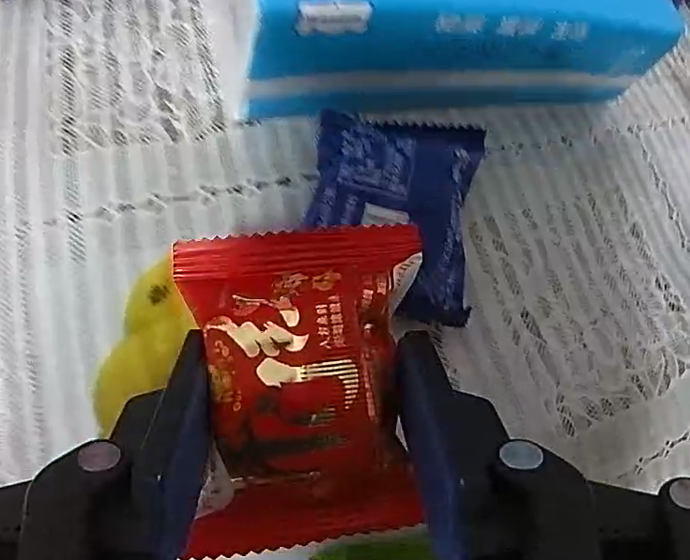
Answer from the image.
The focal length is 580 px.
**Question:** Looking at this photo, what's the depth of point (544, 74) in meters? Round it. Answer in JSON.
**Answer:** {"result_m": 0.18}

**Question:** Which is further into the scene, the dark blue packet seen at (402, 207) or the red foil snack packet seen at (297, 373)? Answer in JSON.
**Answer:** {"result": "dark blue packet"}

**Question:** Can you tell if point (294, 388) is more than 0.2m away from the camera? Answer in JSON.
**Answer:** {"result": false}

